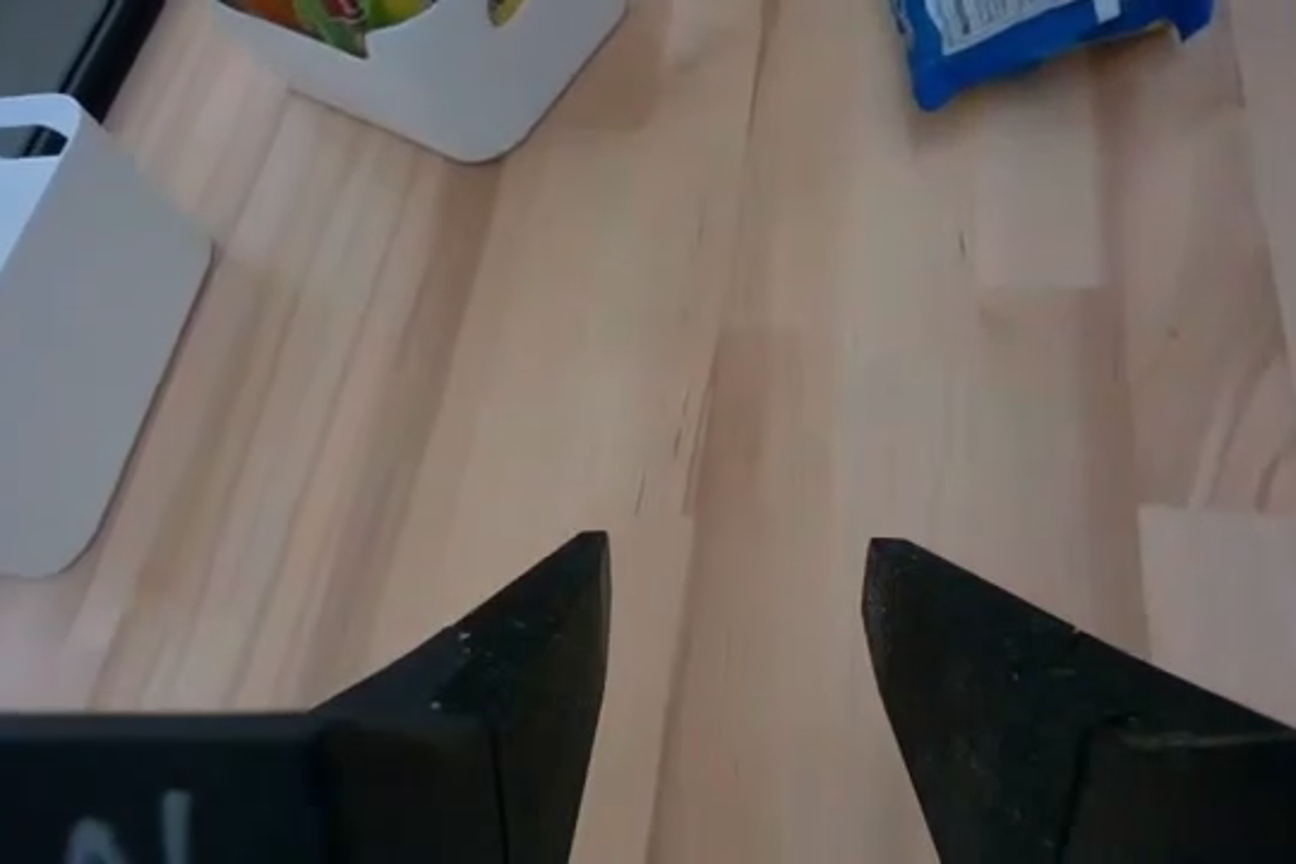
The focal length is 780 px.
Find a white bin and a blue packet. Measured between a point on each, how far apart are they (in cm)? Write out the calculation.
White bin: at (56, 260), depth ≈ 30.2 cm
Blue packet: at (978, 39), depth ≈ 29.2 cm
Offset across the image ≈ 36.7 cm
Depth offset = 30.2 − 29.2 = 1.0 cm
Straight-line distance = √(offset across the image² + depth offset²) = √(36.7² + 1.0²) = 36.7 cm
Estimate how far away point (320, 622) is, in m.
0.29
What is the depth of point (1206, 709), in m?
0.06
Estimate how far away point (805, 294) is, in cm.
29.6
